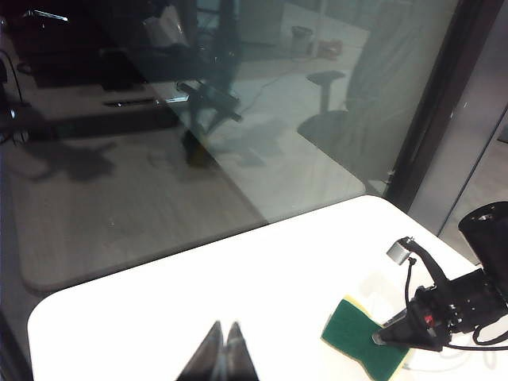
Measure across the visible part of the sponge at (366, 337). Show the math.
Actual span: about 6.2 cm
Opposite edges: (350, 358), (378, 324)
Apparent span = sqrt((378 - 350)^2 + (358 - 324)^2) = 44 px
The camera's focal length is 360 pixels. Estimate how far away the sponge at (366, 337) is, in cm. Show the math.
Depth = focal length * actual span / apparent span = 360 * 6.2 / 44 = 50.7 cm
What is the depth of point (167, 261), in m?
0.613
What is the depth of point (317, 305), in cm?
57.5
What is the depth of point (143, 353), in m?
0.480
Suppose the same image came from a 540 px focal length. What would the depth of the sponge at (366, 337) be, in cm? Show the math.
Depth = focal length * actual span / apparent span = 540 * 6.2 / 44 = 76.1 cm
